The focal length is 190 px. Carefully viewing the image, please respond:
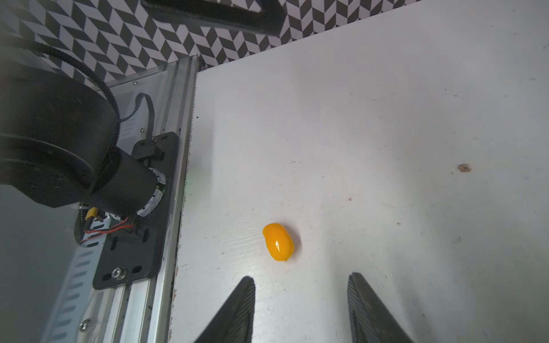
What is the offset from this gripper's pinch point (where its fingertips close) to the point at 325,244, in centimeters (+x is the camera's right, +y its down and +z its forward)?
(4.0, 1.3, 9.4)

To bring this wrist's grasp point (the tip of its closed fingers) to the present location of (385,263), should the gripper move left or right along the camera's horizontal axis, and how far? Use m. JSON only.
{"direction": "right", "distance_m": 0.090}

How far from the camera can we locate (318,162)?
0.236 m

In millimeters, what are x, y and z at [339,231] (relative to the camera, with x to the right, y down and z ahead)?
(60, 54, 193)

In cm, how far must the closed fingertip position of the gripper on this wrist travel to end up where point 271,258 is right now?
10.2

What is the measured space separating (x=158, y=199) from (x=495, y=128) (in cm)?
40.4

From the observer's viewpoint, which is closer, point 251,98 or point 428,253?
point 428,253

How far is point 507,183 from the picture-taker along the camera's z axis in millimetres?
185

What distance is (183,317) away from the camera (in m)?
0.180

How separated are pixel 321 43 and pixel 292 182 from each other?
0.912 ft

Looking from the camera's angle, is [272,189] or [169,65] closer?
[272,189]

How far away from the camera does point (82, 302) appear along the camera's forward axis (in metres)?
0.203

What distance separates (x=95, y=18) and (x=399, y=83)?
53.8 cm

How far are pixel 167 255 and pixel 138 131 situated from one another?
0.229 m

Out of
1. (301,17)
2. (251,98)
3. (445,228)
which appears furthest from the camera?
(301,17)

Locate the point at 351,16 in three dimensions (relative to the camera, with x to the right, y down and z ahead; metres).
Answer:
(0.144, -0.295, 0.385)

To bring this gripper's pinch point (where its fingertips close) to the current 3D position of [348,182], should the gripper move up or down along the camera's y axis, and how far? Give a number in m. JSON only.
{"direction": "up", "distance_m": 0.042}

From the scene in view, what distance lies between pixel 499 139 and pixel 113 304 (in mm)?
441

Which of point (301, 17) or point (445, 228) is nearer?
point (445, 228)

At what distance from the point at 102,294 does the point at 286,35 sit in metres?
0.480

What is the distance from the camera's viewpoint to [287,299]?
6.76 inches

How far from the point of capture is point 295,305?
16.8 centimetres

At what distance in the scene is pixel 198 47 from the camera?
403 millimetres

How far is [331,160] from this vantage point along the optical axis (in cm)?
23.4

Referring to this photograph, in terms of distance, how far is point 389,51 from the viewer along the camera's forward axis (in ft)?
1.030

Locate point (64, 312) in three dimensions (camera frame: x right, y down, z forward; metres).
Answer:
(-0.226, 0.135, 0.201)

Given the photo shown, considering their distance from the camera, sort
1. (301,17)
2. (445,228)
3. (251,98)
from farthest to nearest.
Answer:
1. (301,17)
2. (251,98)
3. (445,228)
